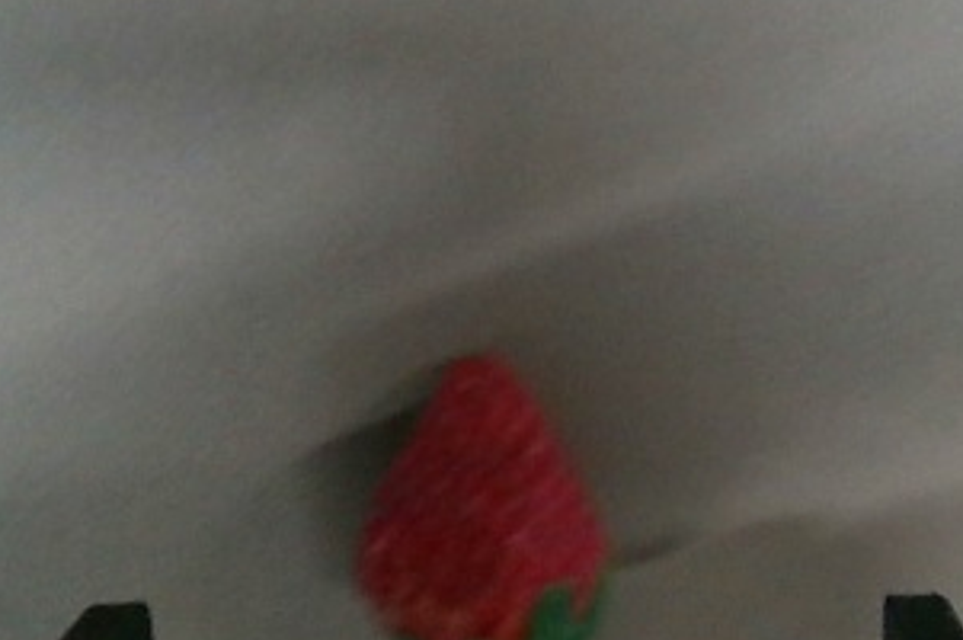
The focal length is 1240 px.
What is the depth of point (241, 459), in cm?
15.9
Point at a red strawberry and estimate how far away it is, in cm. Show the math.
Position in the image: (484, 548)
Edge pixels: (391, 472), (600, 589)
Size in the image = √((600 - 391)² + (589 - 472)²) = 240 px
Real size ≈ 2.9 cm
Distance = focal length × real size / size in the image = 1240 × 2.9 / 240 = 15.0 cm
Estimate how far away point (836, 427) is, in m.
0.161
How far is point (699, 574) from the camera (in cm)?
16.7
